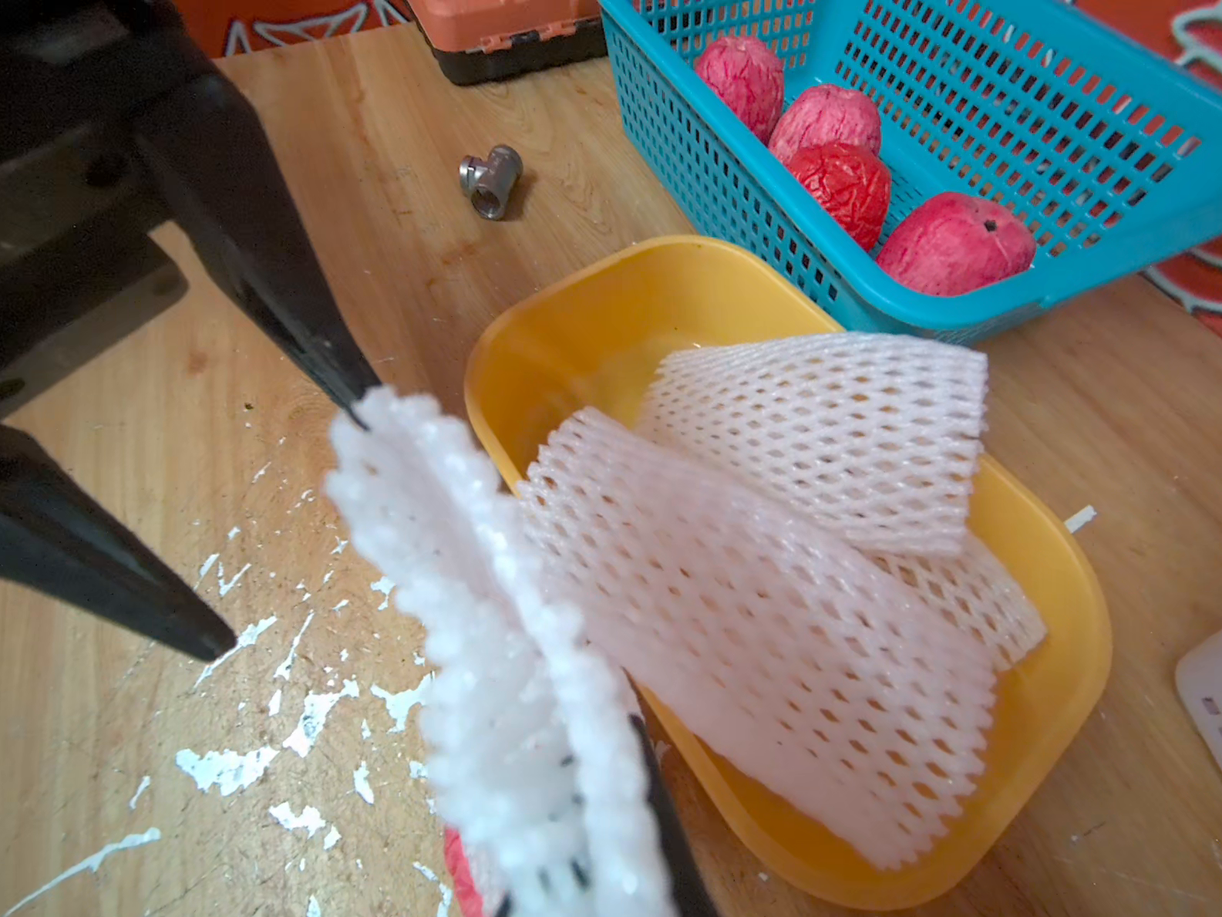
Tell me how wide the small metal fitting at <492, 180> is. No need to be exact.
4 cm
